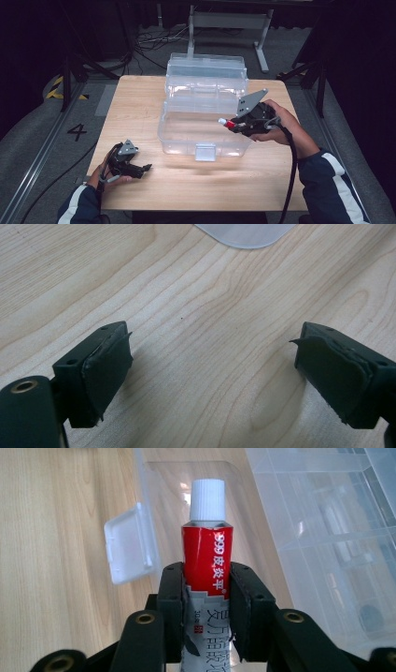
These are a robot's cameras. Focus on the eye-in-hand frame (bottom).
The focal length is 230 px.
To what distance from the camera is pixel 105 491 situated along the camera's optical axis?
1.003ft

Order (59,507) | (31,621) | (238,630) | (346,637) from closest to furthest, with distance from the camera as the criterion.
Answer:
(238,630) → (31,621) → (59,507) → (346,637)

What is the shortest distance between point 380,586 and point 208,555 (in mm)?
435

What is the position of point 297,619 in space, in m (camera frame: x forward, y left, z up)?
(0.072, -0.031, -0.019)

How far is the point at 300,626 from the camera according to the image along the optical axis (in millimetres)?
66

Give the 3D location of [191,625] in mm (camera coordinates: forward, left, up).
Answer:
(92, 3, -26)

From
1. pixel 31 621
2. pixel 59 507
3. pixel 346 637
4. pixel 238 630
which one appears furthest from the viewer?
pixel 346 637

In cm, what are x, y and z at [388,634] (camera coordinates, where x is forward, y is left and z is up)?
(37.2, -30.0, -11.8)

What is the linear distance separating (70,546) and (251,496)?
0.274 meters

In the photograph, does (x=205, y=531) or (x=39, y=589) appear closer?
(x=205, y=531)

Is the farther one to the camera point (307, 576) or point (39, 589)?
point (307, 576)

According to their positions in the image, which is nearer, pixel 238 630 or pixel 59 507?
pixel 238 630

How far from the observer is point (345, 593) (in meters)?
0.372

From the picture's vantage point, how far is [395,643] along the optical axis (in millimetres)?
371

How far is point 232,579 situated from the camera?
9.1 centimetres

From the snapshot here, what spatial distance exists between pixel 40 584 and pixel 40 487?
126 millimetres

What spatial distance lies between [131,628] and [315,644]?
4.9 centimetres

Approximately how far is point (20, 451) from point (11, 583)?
0.574 ft

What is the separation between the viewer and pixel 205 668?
0.093m

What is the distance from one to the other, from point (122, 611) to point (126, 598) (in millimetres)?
16

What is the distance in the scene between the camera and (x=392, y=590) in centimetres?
40.1

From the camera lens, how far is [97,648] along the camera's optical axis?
0.249m

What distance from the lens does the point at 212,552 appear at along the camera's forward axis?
8.8 centimetres
